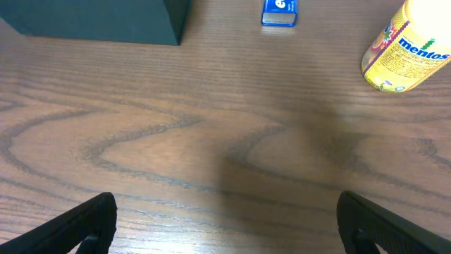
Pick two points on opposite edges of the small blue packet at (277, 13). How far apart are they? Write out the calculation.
True size ≈ 3.7 cm
Edges: (262, 13), (297, 13)
Size in pixels = 297 − 262 = 35 px
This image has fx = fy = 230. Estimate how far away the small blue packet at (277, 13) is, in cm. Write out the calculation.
Depth = focal length × true size ÷ size in pixels = 230 × 3.7 ÷ 35 = 24.3 cm
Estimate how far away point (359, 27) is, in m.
0.26
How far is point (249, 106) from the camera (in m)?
0.23
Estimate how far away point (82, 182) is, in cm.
20.7
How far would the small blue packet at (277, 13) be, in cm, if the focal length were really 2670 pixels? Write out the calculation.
Depth = focal length × true size ÷ size in pixels = 2670 × 3.7 ÷ 35 = 282.3 cm
